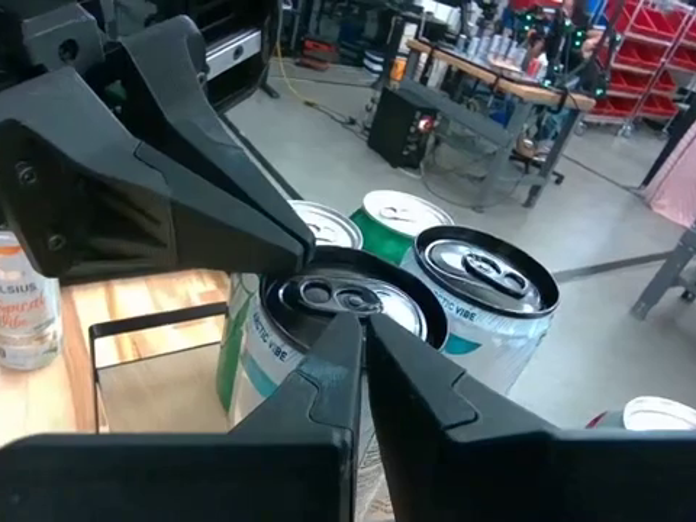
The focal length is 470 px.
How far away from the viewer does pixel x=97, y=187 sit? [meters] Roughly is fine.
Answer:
0.13 meters
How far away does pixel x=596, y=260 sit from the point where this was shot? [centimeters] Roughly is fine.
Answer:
300 centimeters
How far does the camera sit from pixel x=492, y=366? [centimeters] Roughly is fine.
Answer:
16 centimeters
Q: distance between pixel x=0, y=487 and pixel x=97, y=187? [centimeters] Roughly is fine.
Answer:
11 centimeters
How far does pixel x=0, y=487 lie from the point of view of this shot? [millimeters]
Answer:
34 millimeters
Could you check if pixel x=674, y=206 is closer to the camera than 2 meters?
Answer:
no
